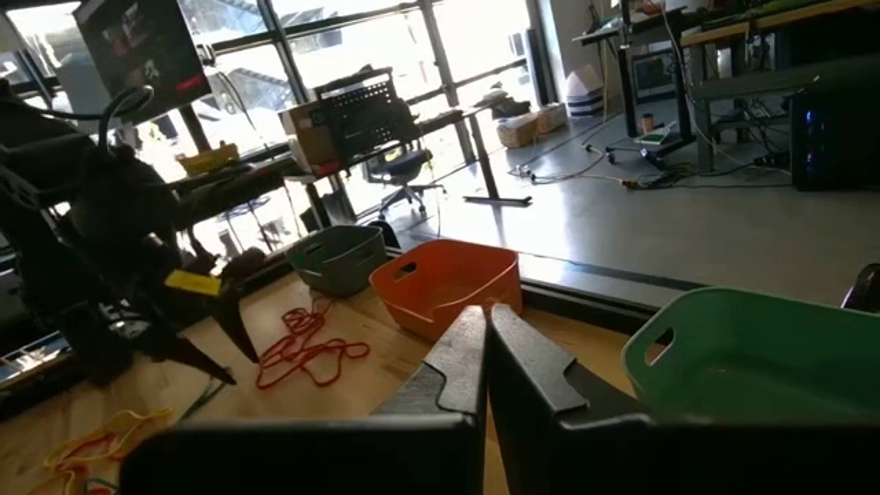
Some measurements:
pointing at the green basket located at x=767, y=358: required horizontal and vertical move
Right: 18.7 centimeters, then down: 10.4 centimeters

Still short of the orange basket located at x=450, y=275 after the jaws advance 90 centimeters straight ahead?
No

How far must I translate sideways so my jaws align with the orange basket located at x=450, y=275?
Left: 1.0 centimeters

